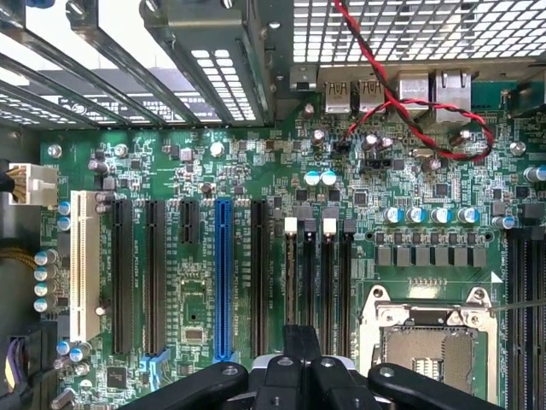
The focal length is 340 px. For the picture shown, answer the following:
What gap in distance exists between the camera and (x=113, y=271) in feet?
0.638

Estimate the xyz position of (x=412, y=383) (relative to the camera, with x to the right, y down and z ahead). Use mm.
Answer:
(36, 45, 86)

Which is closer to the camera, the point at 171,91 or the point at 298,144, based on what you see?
the point at 171,91

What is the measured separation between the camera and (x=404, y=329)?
189mm

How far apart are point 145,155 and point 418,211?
0.161 m

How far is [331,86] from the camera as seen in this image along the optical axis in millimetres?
178

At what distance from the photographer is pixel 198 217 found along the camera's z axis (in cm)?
19.8

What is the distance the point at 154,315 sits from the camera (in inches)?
7.61

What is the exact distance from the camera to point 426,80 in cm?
16.3

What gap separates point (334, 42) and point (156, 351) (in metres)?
0.185

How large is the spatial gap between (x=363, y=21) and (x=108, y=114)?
135 mm

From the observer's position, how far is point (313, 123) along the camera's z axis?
0.641 feet

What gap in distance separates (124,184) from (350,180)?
5.29 inches

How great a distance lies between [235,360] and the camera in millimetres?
193

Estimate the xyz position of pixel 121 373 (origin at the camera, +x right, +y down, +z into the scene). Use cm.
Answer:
(-9.1, 10.0, 20.1)

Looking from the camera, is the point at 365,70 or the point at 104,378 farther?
the point at 104,378

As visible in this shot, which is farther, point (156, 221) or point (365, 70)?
point (156, 221)

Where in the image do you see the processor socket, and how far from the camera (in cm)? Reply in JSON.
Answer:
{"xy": [427, 342], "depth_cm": 18.9}
